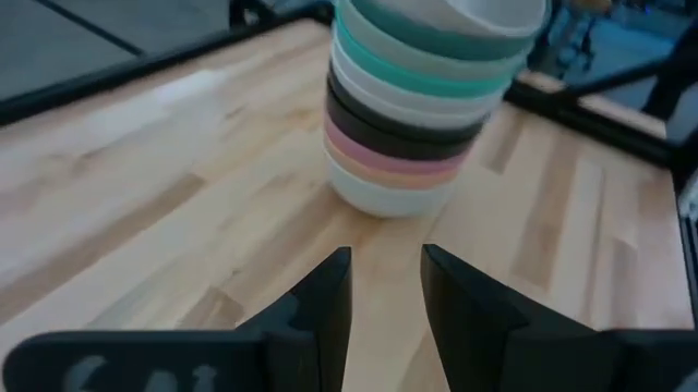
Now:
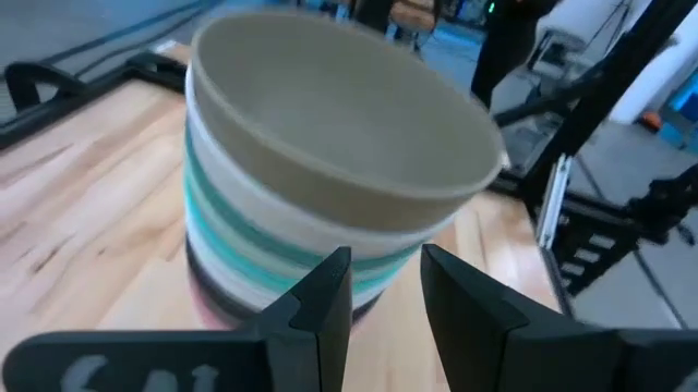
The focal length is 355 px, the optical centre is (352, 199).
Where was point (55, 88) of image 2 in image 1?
[256, 17]
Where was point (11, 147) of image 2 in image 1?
[224, 48]
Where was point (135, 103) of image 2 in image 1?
[305, 35]
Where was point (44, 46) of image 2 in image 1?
hidden
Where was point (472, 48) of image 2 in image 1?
[666, 46]
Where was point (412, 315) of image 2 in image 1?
[504, 222]
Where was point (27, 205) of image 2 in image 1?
[228, 82]
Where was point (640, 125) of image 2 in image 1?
out of view
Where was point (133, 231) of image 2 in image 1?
[289, 110]
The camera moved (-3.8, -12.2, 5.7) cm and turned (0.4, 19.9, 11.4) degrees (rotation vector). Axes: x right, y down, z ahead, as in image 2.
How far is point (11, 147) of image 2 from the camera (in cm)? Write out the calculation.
Same point in image 1: (224, 48)
Lens distortion: small
Corrected for the turn = (224, 48) rotated by (-0.4, -19.9, -11.4) degrees = (21, 64)
Shift in y = 64 - 147 = -83 px
Pixels from centre = 64 - 199 = -135 px
Depth = (focal length * move down - pixels from centre * move ahead) / shift = (355 * (-12.2) - (-135) * 5.7) / (-83) = (-4331 - (-769.5)) / (-83) = -3561.5 / (-83) = 42.9 cm
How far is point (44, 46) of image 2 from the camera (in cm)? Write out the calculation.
Same point in image 1: hidden, so can't triangulate
Estimated depth ~ 218.7 cm
